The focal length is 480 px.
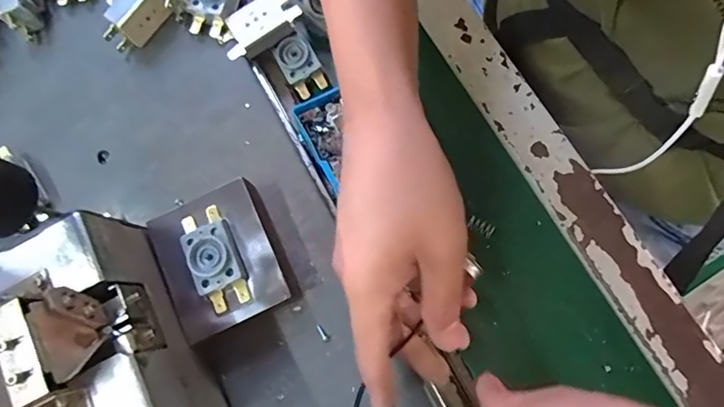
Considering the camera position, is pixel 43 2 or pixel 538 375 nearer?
pixel 538 375

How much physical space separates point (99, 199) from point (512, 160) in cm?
28.5

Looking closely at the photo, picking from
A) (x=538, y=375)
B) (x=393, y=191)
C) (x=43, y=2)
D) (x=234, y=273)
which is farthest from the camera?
(x=43, y=2)

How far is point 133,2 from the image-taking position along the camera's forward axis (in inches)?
12.87

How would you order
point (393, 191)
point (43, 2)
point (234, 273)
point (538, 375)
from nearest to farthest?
point (393, 191)
point (234, 273)
point (538, 375)
point (43, 2)

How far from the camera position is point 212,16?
0.34 metres

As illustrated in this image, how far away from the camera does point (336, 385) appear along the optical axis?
291mm

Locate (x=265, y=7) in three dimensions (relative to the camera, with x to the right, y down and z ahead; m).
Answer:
(-0.067, -0.137, 0.336)

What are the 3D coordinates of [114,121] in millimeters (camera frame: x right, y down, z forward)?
(-175, -58, 343)

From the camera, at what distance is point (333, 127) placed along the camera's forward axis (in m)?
0.34

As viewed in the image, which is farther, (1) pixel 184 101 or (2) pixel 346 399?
(1) pixel 184 101

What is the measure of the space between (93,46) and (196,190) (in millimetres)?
141

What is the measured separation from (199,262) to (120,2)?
0.19 meters

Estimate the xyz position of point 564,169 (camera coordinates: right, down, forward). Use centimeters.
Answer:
(14.0, -2.4, 33.3)

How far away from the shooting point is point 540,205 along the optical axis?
13.01 inches

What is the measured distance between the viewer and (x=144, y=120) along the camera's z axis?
0.34 metres

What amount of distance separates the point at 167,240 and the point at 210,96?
0.11 metres

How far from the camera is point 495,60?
35.6cm

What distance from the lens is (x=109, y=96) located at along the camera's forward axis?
34.7 centimetres

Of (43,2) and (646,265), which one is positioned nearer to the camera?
(646,265)

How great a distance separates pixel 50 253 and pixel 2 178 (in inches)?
3.33

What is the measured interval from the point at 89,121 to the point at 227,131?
103 millimetres

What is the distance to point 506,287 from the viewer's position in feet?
1.06
